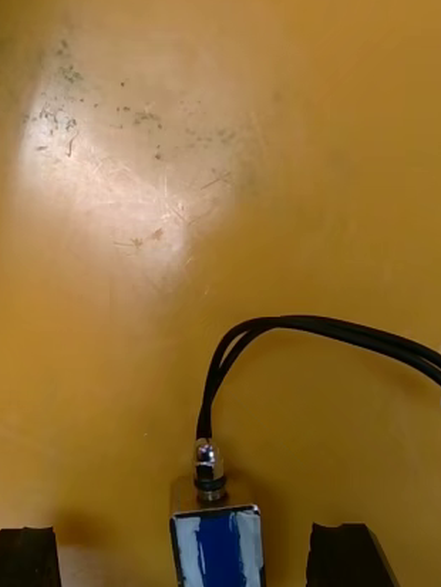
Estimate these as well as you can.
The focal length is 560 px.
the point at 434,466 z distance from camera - 0.12 meters
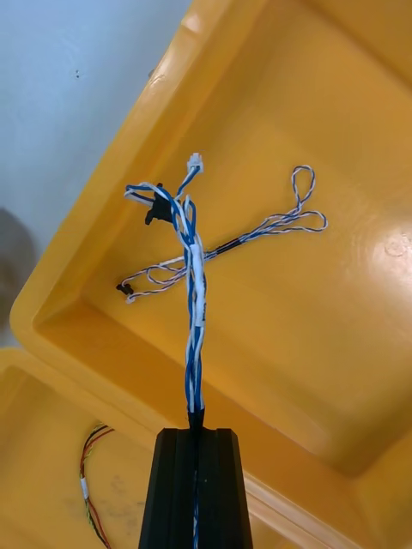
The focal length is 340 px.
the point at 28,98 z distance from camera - 0.25 meters
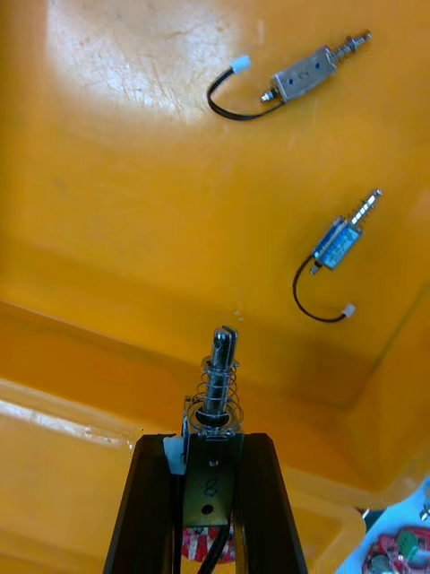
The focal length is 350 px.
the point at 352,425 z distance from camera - 0.26 meters
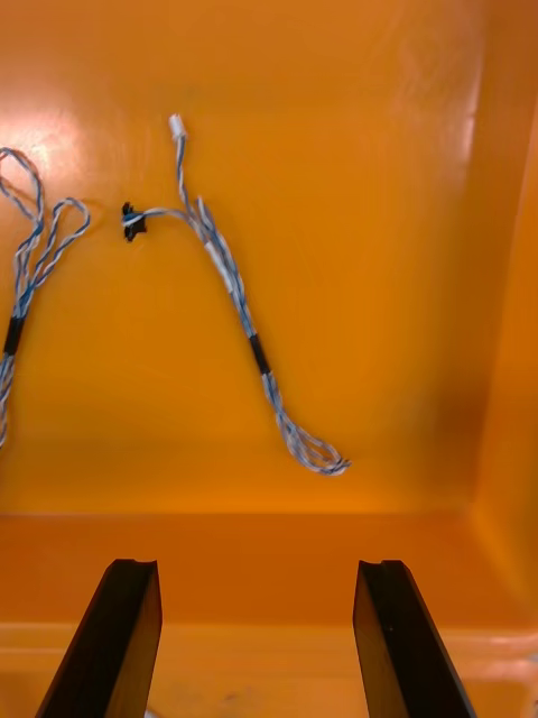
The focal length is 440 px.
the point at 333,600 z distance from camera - 0.19 meters
